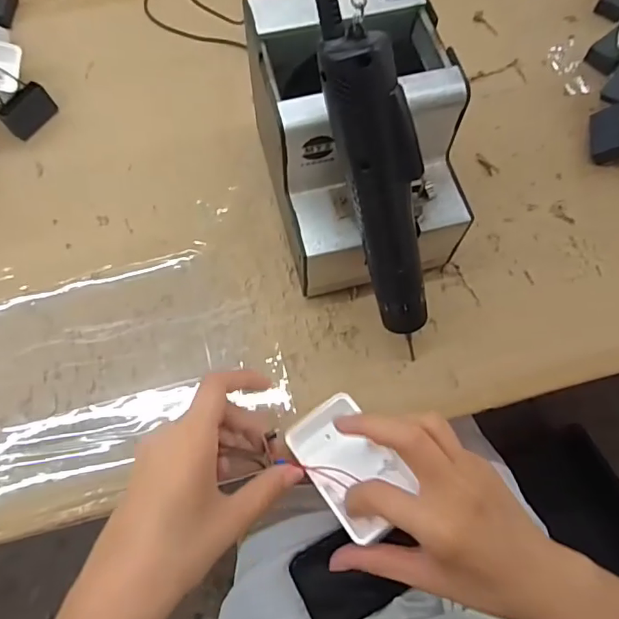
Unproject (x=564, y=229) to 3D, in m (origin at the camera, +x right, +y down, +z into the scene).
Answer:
(0.221, -0.070, 0.441)

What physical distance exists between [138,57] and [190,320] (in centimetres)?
30.4

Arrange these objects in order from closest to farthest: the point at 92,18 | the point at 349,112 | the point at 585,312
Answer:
the point at 349,112 < the point at 585,312 < the point at 92,18

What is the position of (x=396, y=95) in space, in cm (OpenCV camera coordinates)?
(4.5, -11.3, 26.1)

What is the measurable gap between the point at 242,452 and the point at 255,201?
22.5 centimetres

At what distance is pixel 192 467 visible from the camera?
0.273 m

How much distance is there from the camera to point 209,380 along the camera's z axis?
0.297 metres

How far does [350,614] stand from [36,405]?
0.344m

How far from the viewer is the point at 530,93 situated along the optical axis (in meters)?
0.499

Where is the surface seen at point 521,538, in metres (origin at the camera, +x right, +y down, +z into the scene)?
(0.121, 0.130, 0.298)

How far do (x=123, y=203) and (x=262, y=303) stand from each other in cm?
16.3

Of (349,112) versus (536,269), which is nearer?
(349,112)

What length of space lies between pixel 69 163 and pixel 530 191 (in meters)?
0.427

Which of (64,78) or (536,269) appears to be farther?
(64,78)

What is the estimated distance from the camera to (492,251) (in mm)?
436

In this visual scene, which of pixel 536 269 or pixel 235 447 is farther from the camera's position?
pixel 536 269

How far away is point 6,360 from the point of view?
39.6cm

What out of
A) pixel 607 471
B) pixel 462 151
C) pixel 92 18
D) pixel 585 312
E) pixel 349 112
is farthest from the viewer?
pixel 607 471

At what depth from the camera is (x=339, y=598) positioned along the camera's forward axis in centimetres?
49.7

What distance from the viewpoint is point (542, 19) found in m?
0.533

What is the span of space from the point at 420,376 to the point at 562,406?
106.7 cm

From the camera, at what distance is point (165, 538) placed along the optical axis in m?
0.255

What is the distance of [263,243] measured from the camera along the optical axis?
435mm
